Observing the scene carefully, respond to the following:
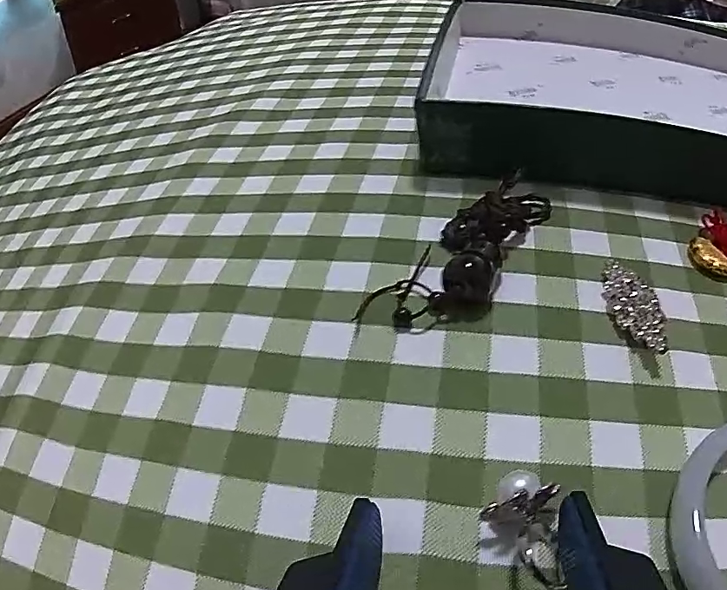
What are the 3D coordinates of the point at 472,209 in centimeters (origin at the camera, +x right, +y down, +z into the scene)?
(3.9, -3.2, 19.5)

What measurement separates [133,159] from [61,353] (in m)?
0.147

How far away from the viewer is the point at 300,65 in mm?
352

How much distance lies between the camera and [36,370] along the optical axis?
0.180 meters

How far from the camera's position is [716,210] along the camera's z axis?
0.616ft

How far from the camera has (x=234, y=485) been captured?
137 millimetres

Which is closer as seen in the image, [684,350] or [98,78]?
[684,350]

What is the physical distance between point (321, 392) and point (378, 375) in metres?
0.018

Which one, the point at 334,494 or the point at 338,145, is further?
the point at 338,145

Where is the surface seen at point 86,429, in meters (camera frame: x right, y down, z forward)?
(-0.095, 0.040, 0.157)

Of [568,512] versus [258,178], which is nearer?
[568,512]

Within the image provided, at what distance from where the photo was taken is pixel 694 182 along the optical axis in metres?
0.196

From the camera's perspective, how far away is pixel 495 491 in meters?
0.126

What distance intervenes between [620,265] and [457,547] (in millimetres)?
111

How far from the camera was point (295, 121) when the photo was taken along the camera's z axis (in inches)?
11.27

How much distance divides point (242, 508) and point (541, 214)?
0.493ft

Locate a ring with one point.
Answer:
(527, 537)

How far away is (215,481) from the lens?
0.138 m
